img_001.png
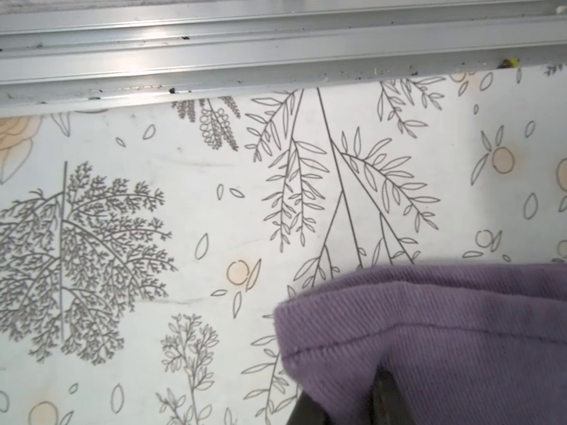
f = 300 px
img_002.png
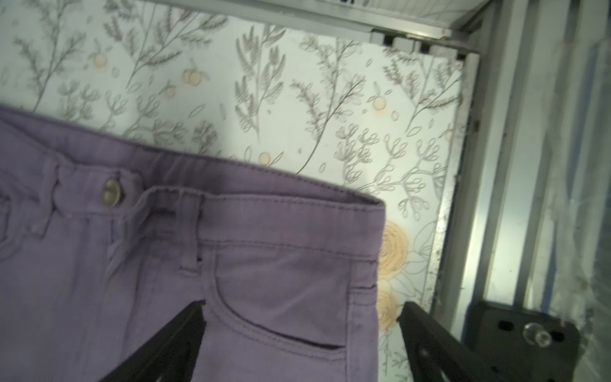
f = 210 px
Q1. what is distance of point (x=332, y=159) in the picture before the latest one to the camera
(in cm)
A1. 10.7

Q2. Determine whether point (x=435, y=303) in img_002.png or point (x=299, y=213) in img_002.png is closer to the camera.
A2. point (x=299, y=213) in img_002.png

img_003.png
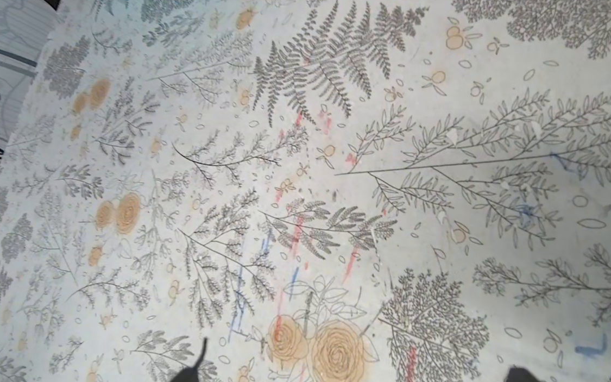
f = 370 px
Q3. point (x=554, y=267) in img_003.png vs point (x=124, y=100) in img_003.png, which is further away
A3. point (x=124, y=100) in img_003.png

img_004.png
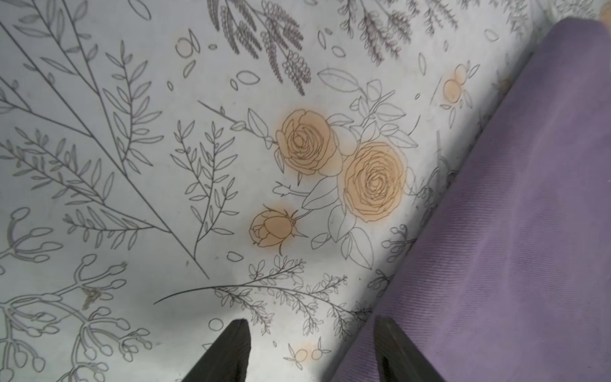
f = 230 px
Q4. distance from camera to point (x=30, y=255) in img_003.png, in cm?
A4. 47.7

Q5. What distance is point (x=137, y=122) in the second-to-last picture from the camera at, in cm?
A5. 41.6

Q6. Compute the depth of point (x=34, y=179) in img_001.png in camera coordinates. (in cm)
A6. 12.2

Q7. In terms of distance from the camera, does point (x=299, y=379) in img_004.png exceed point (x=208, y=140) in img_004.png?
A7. Yep

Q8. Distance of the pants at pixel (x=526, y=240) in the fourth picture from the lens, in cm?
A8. 13.6

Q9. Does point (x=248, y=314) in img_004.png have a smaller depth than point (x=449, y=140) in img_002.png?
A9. Yep

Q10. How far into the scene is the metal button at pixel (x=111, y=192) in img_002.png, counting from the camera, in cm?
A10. 14.5

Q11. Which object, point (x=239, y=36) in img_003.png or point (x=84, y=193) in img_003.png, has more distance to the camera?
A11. point (x=84, y=193) in img_003.png

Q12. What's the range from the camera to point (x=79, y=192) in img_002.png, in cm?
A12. 14.6

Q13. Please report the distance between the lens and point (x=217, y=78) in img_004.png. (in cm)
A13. 9.0

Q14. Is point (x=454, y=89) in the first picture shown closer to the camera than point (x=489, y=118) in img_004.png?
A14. Yep

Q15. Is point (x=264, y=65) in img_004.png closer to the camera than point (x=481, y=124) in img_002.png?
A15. Yep

